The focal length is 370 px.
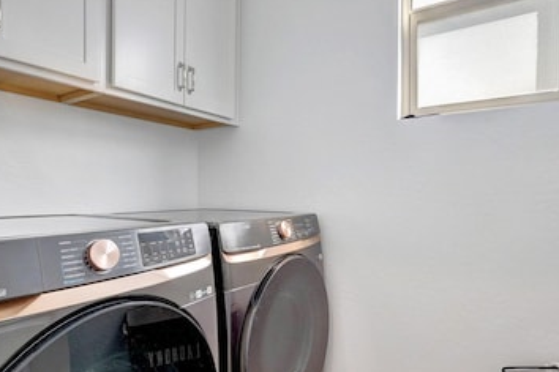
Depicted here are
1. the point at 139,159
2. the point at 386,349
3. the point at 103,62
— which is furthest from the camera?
the point at 139,159

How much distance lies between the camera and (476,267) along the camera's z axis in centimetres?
138

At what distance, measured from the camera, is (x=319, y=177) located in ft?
5.58

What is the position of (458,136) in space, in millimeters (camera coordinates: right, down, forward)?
(654, -180, 1428)

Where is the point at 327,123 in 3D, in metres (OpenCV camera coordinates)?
(0.20, -0.27, 1.69)

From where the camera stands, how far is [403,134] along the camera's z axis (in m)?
1.52

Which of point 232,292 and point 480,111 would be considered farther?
point 480,111

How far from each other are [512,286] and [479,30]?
98 centimetres

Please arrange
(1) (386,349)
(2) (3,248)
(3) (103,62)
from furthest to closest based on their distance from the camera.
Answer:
(1) (386,349), (3) (103,62), (2) (3,248)

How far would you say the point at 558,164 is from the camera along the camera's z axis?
1.27 m

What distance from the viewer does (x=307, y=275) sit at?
4.70ft

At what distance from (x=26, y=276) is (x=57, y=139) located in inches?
42.1

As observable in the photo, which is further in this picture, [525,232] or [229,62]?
[229,62]

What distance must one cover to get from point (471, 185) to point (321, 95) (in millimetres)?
725

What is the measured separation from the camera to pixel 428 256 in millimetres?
1458

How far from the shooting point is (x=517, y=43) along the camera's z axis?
1.45 metres

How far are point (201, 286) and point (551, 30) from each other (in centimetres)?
147

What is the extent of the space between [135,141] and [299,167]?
0.81 metres

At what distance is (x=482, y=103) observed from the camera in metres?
1.45

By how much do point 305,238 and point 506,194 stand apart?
718mm

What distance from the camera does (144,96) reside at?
56.5 inches

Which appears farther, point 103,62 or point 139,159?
point 139,159

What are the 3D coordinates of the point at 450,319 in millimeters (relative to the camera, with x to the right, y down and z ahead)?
(628, 501, 1405)
